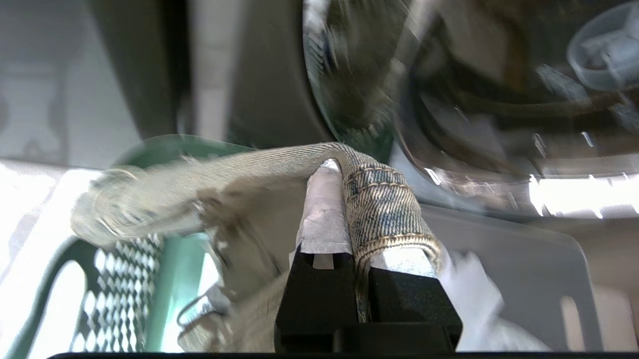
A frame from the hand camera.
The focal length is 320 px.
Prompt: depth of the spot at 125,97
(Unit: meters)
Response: ~0.377 m.

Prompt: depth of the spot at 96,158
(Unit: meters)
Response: ~0.539 m.

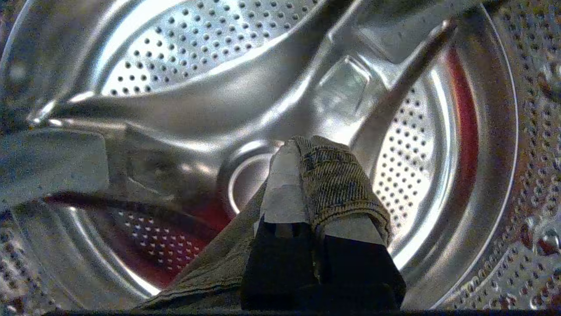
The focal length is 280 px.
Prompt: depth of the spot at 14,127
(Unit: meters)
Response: ~0.285 m.

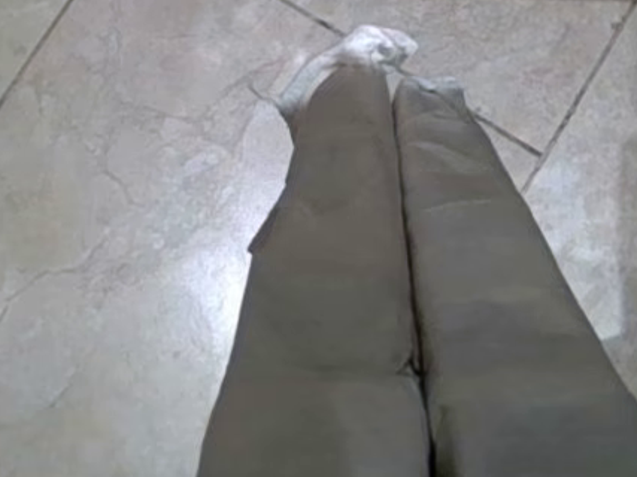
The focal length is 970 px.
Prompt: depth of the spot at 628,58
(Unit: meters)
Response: ~0.672 m.

